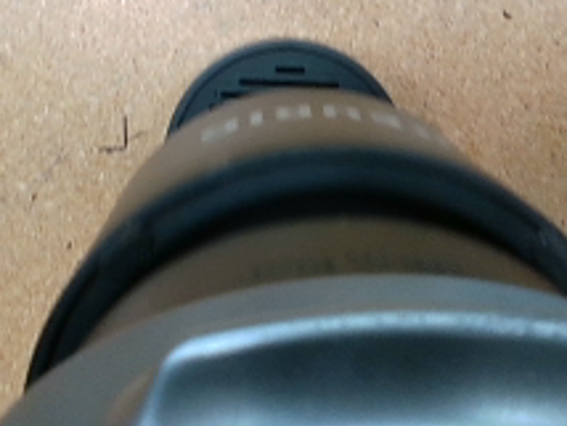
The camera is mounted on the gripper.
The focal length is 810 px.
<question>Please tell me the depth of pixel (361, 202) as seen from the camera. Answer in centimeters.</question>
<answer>Approx. 14.8 cm</answer>
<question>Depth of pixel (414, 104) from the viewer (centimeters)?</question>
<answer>Approx. 41.7 cm</answer>
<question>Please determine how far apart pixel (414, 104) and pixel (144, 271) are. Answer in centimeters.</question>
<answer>Approx. 29.2 cm</answer>
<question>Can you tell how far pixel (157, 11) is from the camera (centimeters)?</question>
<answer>Approx. 40.1 cm</answer>
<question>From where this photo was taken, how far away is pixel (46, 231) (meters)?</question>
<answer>Approx. 0.429 m</answer>
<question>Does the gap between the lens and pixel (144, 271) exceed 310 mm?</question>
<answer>No</answer>
